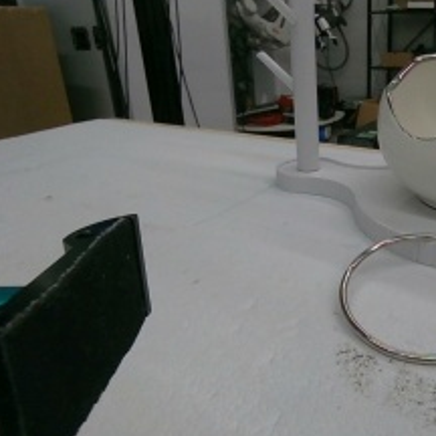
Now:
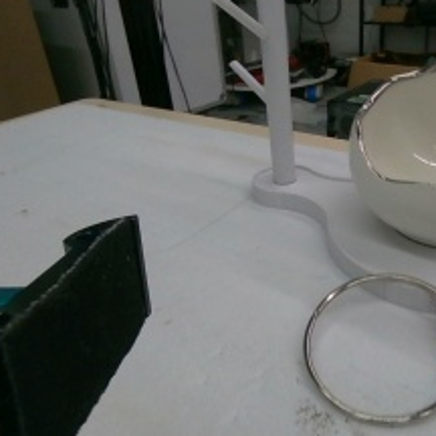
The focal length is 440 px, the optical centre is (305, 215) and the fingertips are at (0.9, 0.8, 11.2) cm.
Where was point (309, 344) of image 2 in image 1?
[346, 295]
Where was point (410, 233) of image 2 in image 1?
out of view
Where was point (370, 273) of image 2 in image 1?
[405, 234]
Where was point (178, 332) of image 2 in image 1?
[207, 289]
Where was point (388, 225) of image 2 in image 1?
[420, 197]
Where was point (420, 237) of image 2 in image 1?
out of view
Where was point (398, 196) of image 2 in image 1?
[431, 156]
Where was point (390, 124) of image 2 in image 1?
[417, 101]
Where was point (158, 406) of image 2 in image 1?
[190, 349]
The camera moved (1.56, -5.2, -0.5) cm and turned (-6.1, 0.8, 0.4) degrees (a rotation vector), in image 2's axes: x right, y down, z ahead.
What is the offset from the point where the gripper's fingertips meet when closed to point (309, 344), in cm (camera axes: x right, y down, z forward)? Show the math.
Same point in image 1: (346, 295)
Lens distortion: small
With the camera's turn undone = (346, 295) rotated by (6.1, -0.8, -0.4) degrees = (340, 247)
Shift in y = 247 - 344 = -97 px
Pixels from centre = 247 - 215 = 32 px
Depth = (focal length * move down - pixels from centre * move ahead) / shift = (440 * (-5.2) - 32 * (-0.5)) / (-97) = (-2288 - (-16)) / (-97) = -2272 / (-97) = 23.4 cm
Right of the camera = (x - centre x) * depth / focal length = (309 - 305) * 23.4 / 440 = 0.2 cm
Down from the camera = (y - centre y) * depth / focal length = (344 - 215) * 23.4 / 440 = 6.9 cm
From the fingertips = (right, down, depth) - fingertips = (0.2, 6.9, 23.4) - (0.9, 0.8, 11.2) = (-0.7, 6.1, 12.2) cm
Is that point where the fingertips would close? no
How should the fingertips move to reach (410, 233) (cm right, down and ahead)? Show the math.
Same point in image 1: out of view, so can't triangulate
Depth by eye: about 27.8 cm
Right of the camera = (x - centre x) * depth / focal length = (410 - 305) * 27.8 / 440 = 6.6 cm
Down from the camera = (y - centre y) * depth / focal length = (233 - 215) * 27.8 / 440 = 1.1 cm
From the fingertips = (right, down, depth) - fingertips = (6.6, 1.1, 27.8) - (0.9, 0.8, 11.2) = (5.7, 0.3, 16.6) cm
Is that point where the fingertips would close? no
